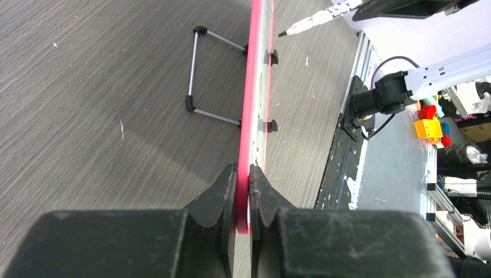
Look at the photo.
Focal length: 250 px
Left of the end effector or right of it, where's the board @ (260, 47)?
right
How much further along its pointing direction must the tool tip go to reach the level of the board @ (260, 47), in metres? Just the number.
0.059
